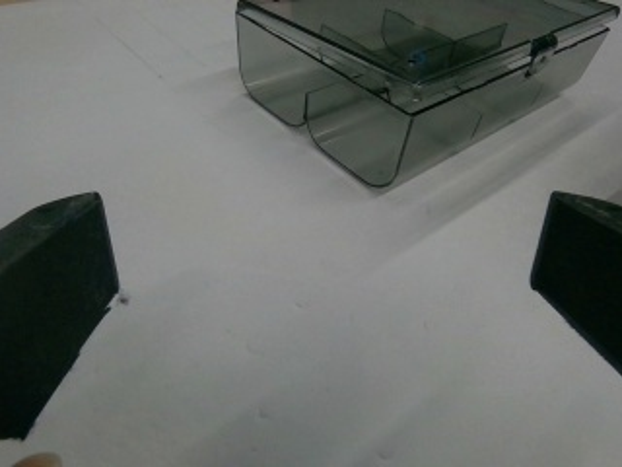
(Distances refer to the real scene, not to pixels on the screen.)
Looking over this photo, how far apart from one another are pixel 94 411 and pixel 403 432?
9.2 centimetres

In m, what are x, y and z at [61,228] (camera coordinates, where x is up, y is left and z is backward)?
(0.001, 0.041, -0.069)

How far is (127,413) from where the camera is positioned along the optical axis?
0.122 m

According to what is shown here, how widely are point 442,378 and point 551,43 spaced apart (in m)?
0.170

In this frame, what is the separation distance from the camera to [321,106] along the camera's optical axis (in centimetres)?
20.1

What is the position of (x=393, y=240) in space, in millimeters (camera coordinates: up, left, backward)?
(-3, -35, -180)

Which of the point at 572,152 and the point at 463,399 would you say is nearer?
the point at 463,399

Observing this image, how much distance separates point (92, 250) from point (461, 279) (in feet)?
0.450

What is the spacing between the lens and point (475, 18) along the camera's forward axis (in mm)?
296

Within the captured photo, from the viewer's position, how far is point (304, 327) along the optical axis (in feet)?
0.484

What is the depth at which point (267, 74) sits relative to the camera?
224mm

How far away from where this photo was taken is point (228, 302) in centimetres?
15.2

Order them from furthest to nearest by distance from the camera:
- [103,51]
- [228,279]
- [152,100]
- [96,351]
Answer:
[103,51], [152,100], [228,279], [96,351]

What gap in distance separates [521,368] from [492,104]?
12.8 centimetres

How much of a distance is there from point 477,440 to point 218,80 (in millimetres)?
230

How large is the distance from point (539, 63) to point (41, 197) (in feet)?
0.791

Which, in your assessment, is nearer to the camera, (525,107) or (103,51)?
(525,107)

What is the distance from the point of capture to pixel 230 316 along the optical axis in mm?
148

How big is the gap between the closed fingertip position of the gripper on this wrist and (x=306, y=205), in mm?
83

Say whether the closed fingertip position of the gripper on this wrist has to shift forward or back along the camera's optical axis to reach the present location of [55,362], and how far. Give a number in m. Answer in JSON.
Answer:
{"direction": "back", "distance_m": 0.040}

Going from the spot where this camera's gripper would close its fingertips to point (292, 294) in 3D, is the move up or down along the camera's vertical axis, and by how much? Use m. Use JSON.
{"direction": "down", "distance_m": 0.027}

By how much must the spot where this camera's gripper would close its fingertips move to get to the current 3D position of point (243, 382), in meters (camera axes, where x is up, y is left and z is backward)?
(-0.051, 0.024, -0.024)

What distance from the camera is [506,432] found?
5.10 inches

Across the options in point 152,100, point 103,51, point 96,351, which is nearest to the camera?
point 96,351

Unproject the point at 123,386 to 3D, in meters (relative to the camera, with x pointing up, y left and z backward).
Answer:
(-0.047, 0.057, -0.128)

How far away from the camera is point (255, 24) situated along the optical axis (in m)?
0.211

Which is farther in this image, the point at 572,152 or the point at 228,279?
the point at 572,152
